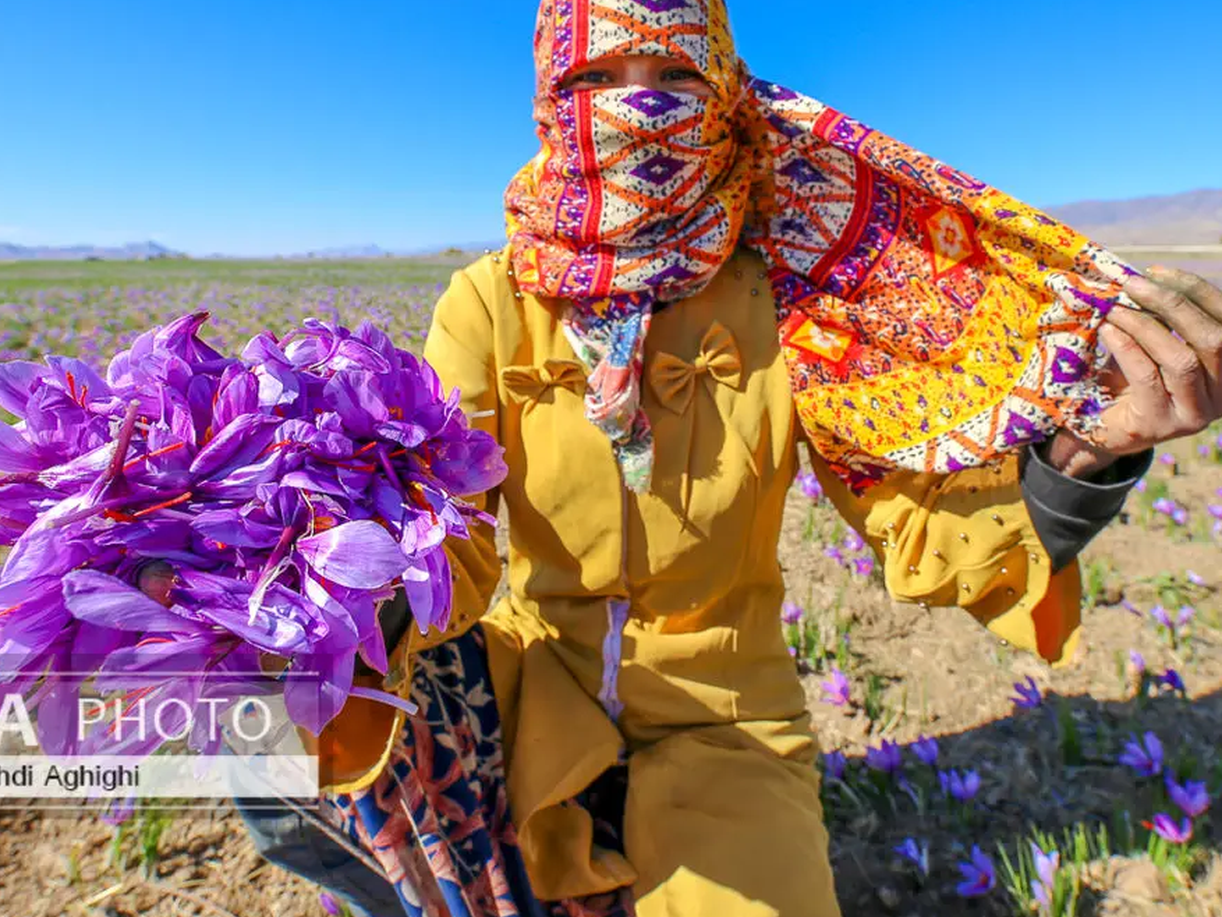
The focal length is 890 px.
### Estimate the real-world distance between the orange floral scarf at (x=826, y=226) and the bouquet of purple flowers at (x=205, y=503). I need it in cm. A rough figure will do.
They're about 51 centimetres apart.

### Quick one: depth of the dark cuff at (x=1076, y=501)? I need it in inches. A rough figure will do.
Approximately 25 inches.

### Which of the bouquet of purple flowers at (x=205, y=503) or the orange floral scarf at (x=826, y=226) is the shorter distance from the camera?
That's the bouquet of purple flowers.

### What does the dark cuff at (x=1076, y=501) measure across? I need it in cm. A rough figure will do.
My estimate is 9 centimetres.

